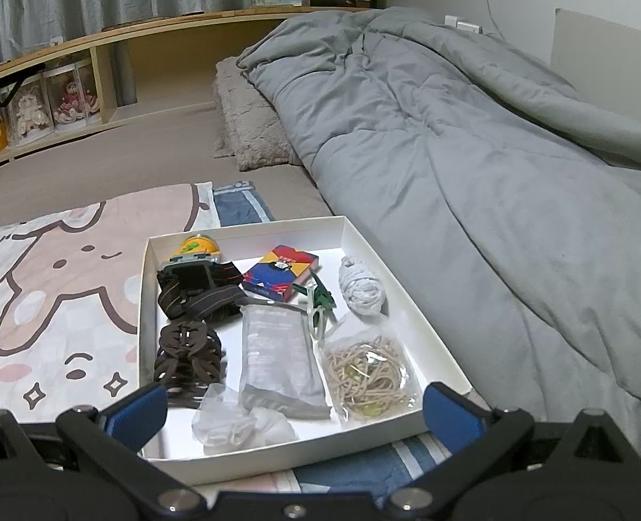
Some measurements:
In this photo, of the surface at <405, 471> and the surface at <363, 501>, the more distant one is the surface at <405, 471>.
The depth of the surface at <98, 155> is 89.3 centimeters.
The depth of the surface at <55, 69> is 92.0 centimeters.
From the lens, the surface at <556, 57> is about 71.9 centimeters away.
